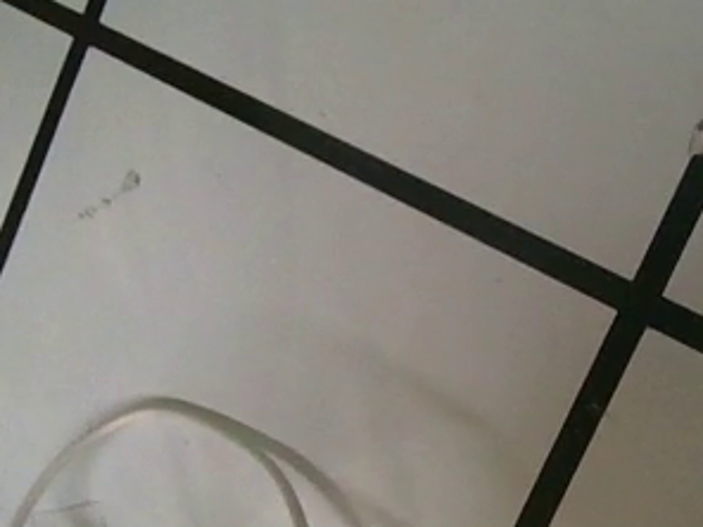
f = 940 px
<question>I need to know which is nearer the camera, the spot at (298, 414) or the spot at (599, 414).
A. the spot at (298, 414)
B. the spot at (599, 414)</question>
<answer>B</answer>
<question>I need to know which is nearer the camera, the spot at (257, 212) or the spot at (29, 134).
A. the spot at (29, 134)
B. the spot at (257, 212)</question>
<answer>B</answer>
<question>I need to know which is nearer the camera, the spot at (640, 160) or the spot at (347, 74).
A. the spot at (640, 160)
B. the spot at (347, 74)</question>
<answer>A</answer>
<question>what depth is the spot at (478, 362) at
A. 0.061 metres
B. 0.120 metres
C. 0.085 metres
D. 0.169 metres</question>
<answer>B</answer>
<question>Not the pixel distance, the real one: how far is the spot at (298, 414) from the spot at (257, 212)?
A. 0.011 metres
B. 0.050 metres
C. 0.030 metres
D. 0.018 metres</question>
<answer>C</answer>
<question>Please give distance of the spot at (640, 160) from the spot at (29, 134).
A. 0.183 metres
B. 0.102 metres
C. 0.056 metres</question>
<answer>B</answer>
